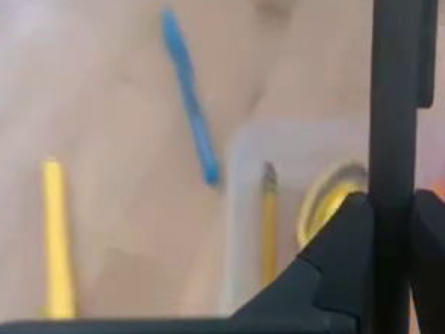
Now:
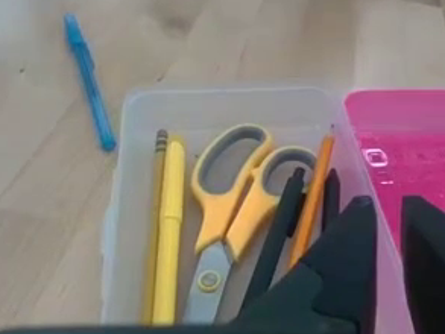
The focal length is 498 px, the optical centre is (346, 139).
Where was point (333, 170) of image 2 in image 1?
hidden
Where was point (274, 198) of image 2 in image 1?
hidden
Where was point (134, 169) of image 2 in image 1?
[242, 220]
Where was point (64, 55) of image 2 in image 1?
[164, 58]
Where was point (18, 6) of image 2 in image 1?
out of view
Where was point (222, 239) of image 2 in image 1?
hidden
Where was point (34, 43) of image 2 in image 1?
[133, 43]
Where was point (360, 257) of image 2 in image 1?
on the gripper
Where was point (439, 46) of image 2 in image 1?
out of view
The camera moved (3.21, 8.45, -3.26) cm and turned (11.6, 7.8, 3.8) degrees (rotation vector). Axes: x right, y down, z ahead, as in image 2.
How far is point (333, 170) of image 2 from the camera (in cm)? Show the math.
Match in image 1: hidden, so can't triangulate
Depth ≈ 30.8 cm
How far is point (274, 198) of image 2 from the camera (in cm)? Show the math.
Match in image 1: hidden, so can't triangulate
Depth ≈ 28.3 cm
